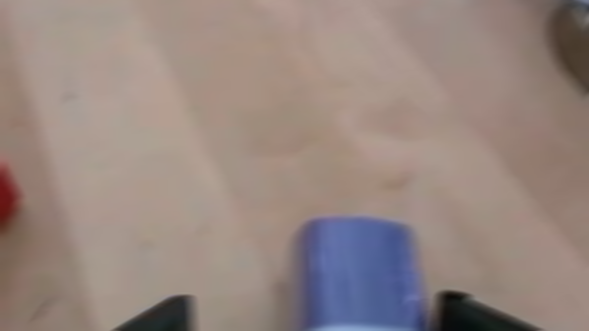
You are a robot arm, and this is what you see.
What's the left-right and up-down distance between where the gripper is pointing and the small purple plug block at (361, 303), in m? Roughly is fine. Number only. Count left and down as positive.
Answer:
(-0.01, -0.01)
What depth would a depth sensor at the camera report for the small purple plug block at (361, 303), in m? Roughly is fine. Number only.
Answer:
0.10
